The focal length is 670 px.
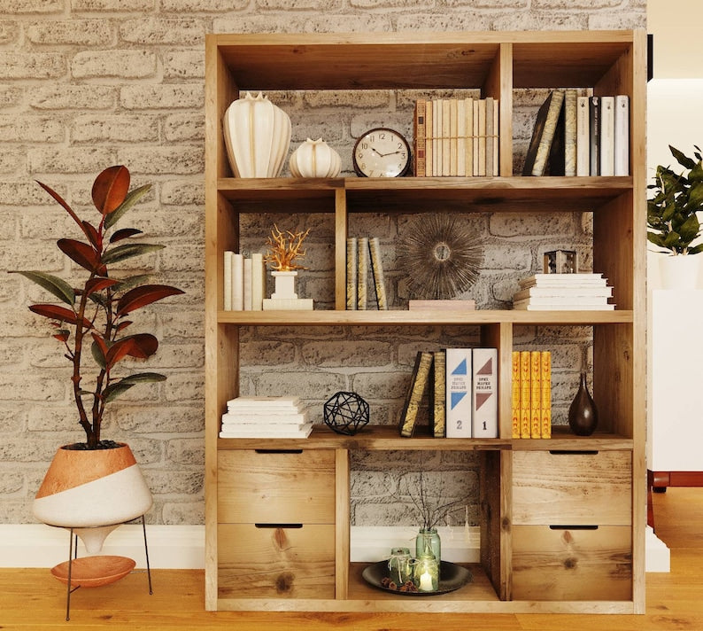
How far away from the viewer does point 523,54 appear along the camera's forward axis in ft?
6.59

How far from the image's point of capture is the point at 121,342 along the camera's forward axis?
202 cm

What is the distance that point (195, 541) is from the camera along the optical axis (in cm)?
233

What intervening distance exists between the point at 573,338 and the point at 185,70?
65.0 inches

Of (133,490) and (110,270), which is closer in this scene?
(133,490)

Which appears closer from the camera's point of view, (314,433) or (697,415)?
(314,433)

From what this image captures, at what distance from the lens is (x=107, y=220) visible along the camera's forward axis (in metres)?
2.00

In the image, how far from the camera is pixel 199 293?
2344 millimetres

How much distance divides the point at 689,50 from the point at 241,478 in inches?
132

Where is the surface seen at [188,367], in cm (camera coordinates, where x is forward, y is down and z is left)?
(235, 18, 57)

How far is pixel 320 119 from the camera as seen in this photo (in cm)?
236

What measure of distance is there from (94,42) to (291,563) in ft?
6.18

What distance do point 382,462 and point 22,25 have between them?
6.57 feet

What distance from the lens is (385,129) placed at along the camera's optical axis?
206 cm

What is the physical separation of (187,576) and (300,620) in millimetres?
543

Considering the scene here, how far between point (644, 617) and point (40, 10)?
277cm

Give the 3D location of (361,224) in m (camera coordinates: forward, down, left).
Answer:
(2.36, -0.32, -0.04)

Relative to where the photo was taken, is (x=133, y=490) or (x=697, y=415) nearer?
(x=133, y=490)

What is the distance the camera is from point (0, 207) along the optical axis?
237 centimetres

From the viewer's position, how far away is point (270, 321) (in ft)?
6.33

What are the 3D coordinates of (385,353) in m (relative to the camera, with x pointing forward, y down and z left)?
(2.36, 0.13, -0.12)
